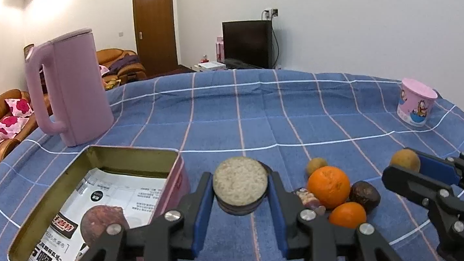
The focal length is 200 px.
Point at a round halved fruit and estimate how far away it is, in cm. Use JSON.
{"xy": [240, 186], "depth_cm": 10.9}
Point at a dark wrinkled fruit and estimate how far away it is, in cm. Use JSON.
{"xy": [364, 195], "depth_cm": 16.3}
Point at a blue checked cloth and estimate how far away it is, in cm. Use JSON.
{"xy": [278, 117], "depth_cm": 36.2}
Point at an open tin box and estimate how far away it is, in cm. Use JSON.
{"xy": [132, 151], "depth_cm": 21.0}
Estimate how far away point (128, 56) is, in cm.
296.1
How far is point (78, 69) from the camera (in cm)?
26.2
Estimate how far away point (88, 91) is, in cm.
29.2
